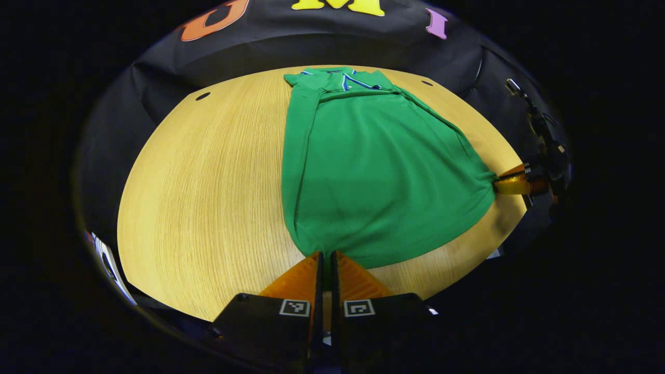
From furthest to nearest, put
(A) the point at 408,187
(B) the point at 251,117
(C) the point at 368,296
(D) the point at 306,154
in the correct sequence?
(B) the point at 251,117 → (D) the point at 306,154 → (A) the point at 408,187 → (C) the point at 368,296

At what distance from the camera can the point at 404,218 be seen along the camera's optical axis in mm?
151

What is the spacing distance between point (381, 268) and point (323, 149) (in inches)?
6.23

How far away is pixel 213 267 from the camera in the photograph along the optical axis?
4.59 inches

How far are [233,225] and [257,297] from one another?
102mm

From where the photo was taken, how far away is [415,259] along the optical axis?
13.1cm

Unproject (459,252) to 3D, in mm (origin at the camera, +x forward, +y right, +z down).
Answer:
(132, 144, 80)

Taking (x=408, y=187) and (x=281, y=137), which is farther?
(x=281, y=137)

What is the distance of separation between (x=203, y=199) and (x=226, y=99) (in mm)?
315

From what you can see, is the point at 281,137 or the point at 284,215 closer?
the point at 284,215

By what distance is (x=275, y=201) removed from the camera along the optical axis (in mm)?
160

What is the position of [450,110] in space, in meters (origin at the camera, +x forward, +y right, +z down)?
(0.308, 0.319, -0.237)

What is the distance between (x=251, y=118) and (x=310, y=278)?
27.6 cm

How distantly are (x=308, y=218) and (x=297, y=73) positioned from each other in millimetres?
507

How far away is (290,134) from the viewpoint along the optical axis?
206 millimetres

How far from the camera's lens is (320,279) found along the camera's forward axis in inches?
3.73

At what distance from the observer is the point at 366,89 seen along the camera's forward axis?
0.965 feet

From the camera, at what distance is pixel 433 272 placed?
0.123 metres

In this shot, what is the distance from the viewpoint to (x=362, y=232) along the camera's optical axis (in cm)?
14.3

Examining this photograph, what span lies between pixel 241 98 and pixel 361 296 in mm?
428

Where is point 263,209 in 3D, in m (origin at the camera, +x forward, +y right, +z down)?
(0.155, -0.066, 0.022)

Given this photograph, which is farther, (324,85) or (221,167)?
(324,85)

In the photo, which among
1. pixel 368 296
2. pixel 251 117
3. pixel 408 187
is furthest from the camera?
pixel 251 117
